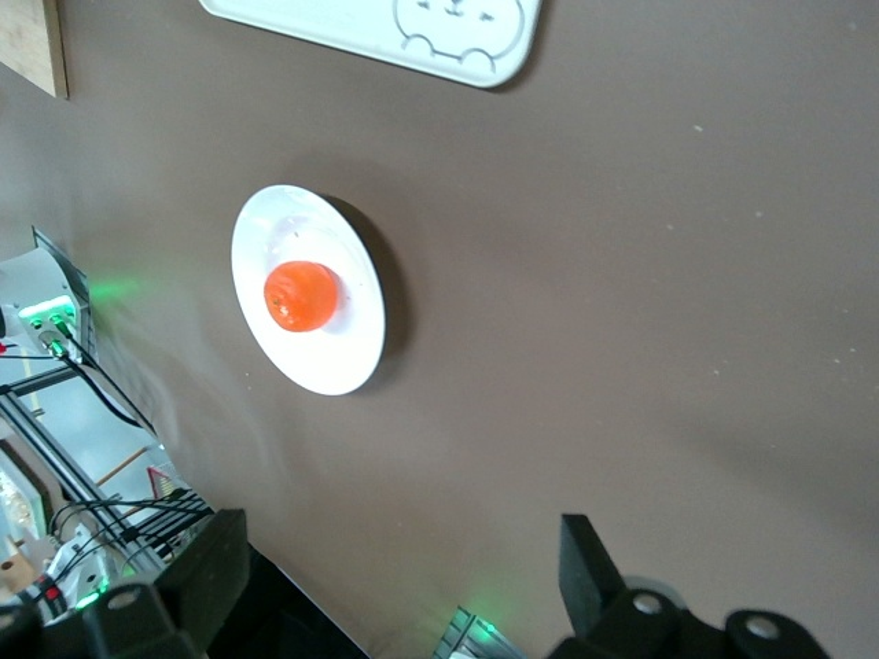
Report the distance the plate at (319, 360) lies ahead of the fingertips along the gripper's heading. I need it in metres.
0.429m.
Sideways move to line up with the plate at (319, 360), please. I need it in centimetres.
Left 12.3cm.
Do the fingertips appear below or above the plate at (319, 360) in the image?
Below.
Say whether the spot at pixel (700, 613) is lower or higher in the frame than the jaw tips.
Lower.
